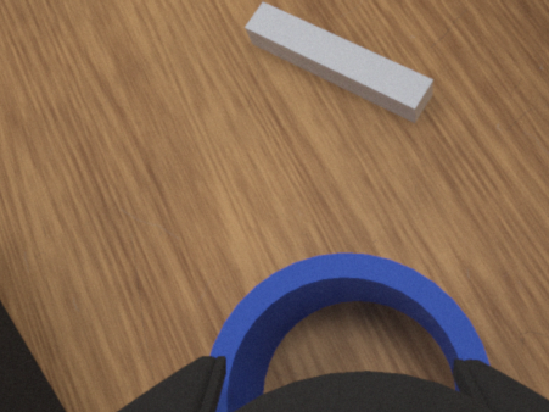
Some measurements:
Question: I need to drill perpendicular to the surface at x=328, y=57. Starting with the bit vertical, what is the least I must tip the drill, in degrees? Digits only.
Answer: 1

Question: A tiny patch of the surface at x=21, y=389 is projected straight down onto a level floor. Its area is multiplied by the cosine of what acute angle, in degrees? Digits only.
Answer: 90

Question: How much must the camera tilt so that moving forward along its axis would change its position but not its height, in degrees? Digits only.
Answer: 67

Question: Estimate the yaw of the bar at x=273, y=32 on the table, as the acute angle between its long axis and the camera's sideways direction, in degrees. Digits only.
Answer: 34

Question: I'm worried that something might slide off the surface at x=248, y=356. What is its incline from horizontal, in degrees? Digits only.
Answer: 90

